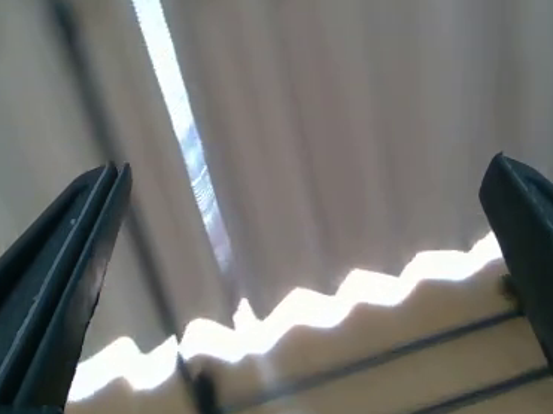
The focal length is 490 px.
<question>Is the camera more than 500 mm away from the spot at column 54, row 57?</question>
<answer>Yes</answer>
<question>Less than 600 mm between the lens and the spot at column 204, row 188?</question>
<answer>No</answer>
<question>I want to know how far the spot at column 303, row 200 is from the spot at column 204, row 188. Give it in millimeters.</question>
<answer>It's about 218 mm.</answer>
<question>Could you check if the spot at column 367, row 58 is closer to the camera than 2000 mm?</question>
<answer>Yes</answer>
<question>Quick one: depth of the spot at column 437, row 252, in millimeters?</question>
<answer>Somewhere near 1238 mm.</answer>
<question>Would you say the spot at column 283, row 170 sits under 1300 mm away from the camera?</question>
<answer>Yes</answer>
<question>The spot at column 54, row 57 and the spot at column 437, row 252: distance, in millimeters?</question>
<answer>roughly 969 mm</answer>
